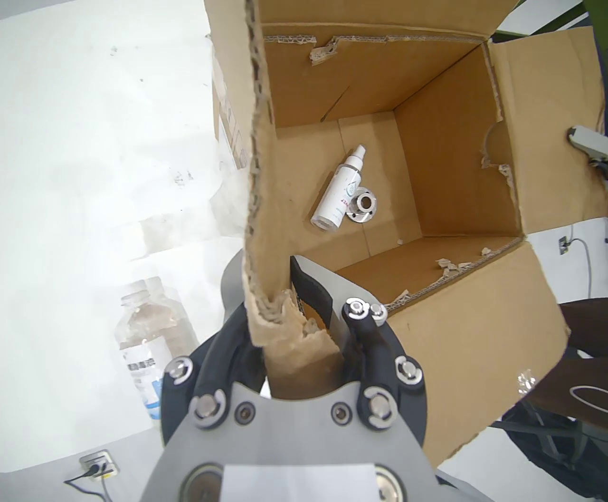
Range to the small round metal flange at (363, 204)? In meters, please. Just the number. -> 0.359
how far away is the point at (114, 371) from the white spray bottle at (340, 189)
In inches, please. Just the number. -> 15.4
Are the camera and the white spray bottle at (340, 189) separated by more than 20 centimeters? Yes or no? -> Yes.
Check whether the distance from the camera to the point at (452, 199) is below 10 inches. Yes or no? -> No.
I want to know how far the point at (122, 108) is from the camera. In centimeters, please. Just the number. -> 27.6
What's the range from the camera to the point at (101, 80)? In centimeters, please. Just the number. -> 26.6
